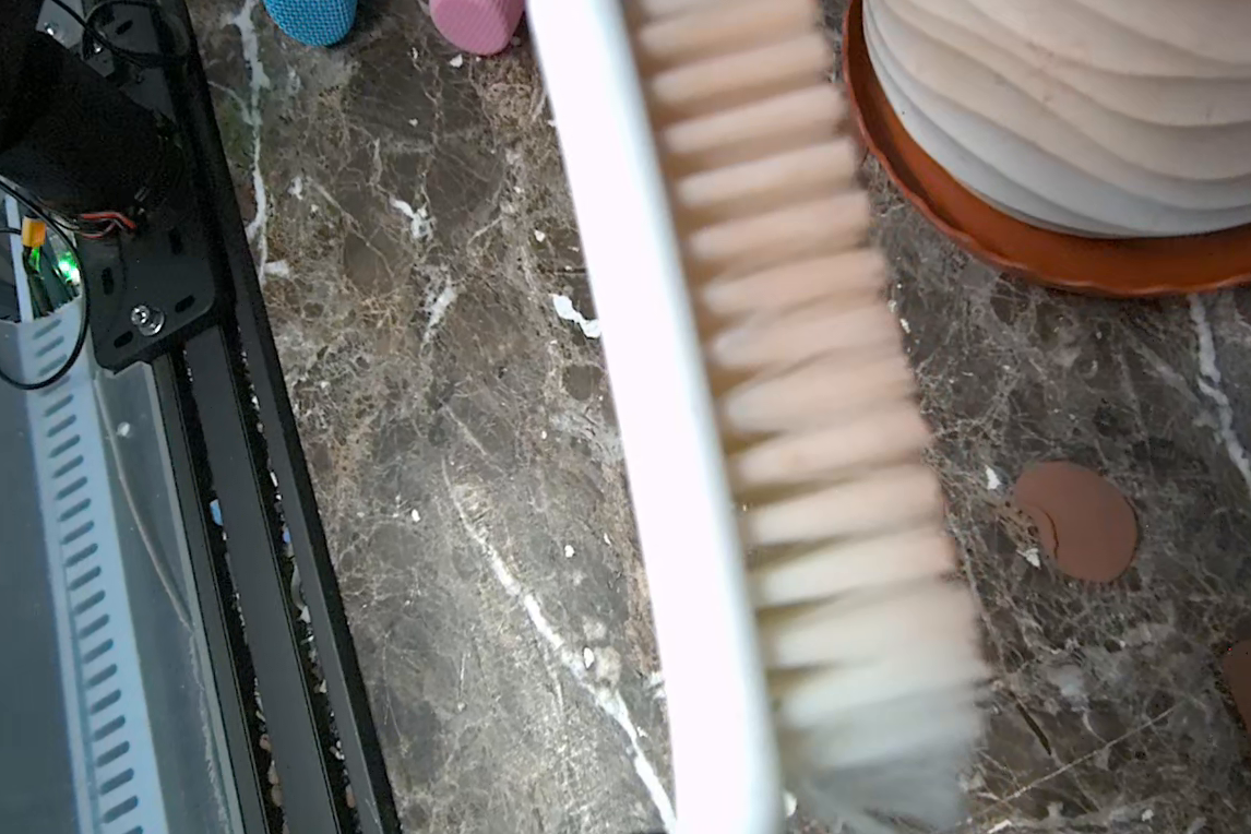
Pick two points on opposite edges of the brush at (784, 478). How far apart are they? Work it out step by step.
Physical size: about 3.0 cm
Edges: (631, 500), (923, 459)
Size in pixels = sqrt((923 - 631)^2 + (500 - 459)^2) = 295 px
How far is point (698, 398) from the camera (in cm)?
6.9
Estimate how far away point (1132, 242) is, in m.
0.249
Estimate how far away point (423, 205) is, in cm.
35.0
